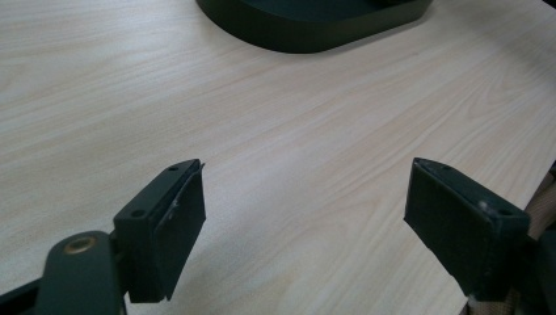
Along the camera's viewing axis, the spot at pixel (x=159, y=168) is 151 mm out.
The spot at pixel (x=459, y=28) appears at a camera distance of 334 mm.
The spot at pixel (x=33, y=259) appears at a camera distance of 117 mm.
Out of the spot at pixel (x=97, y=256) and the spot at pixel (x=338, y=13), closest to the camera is the spot at pixel (x=97, y=256).
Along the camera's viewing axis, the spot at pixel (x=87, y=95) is 164 mm out.
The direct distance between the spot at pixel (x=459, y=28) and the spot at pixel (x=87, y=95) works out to 385 mm.
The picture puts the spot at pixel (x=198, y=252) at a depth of 134 mm.
